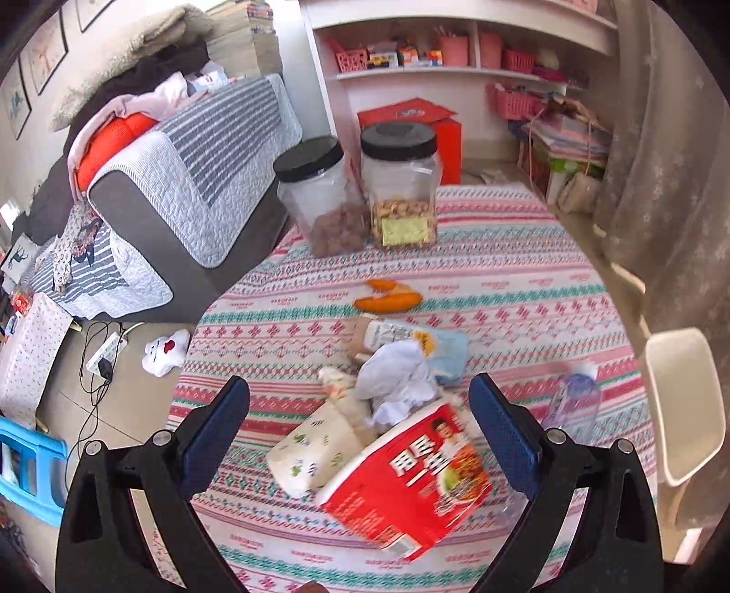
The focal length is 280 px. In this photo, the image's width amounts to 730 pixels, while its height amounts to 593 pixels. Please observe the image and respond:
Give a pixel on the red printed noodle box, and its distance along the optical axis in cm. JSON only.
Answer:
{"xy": [411, 484], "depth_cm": 15.8}

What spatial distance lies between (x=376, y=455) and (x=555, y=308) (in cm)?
28.5

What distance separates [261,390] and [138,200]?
0.38 m

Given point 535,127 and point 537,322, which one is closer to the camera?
point 537,322

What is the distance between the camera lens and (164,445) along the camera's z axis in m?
0.06

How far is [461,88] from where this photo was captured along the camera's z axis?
0.83 m

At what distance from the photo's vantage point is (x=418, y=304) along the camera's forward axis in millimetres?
339

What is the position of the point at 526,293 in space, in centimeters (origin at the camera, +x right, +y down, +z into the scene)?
(21.6, -1.1, 31.9)

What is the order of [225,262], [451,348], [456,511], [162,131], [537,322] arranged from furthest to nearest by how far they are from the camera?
[225,262]
[162,131]
[537,322]
[451,348]
[456,511]

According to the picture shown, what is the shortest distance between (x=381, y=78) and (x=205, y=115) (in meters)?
0.73

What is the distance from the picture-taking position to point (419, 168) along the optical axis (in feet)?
0.95

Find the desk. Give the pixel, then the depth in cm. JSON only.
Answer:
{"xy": [502, 274], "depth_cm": 34.4}

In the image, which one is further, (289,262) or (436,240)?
(289,262)

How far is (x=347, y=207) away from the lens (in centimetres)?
35.3

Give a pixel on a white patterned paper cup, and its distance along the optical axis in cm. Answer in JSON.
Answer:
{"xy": [315, 452], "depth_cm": 20.2}

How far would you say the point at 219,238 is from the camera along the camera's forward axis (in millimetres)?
540

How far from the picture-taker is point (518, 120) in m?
0.77

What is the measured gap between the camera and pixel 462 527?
180mm

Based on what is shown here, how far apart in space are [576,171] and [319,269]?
2.956 ft

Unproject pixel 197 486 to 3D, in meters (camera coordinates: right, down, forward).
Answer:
(-0.049, 0.056, 0.061)

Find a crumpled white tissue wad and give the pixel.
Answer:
[397, 383]
